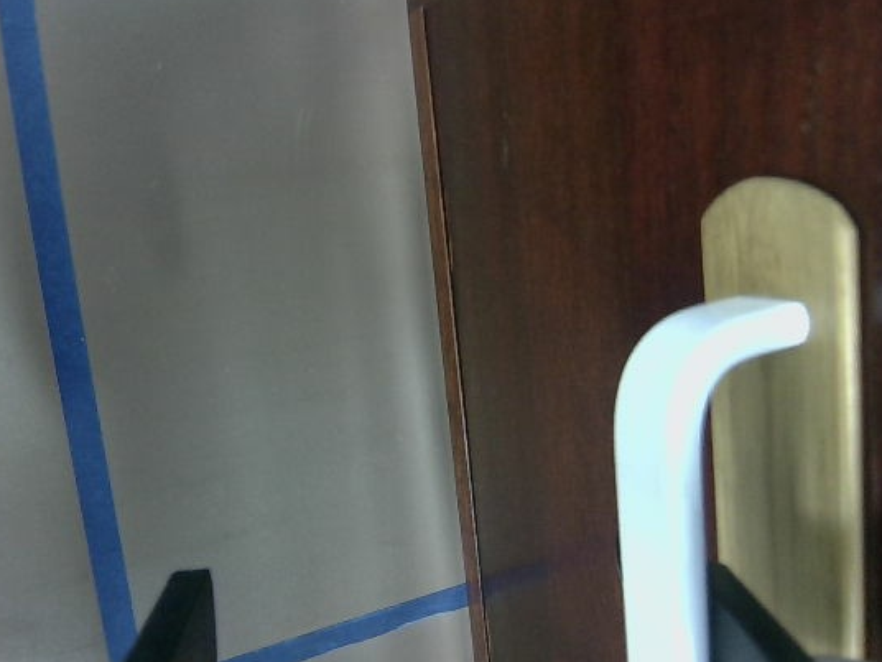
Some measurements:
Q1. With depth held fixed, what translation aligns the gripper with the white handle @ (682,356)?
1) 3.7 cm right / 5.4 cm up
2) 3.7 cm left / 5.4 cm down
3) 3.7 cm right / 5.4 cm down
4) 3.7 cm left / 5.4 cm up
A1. 1

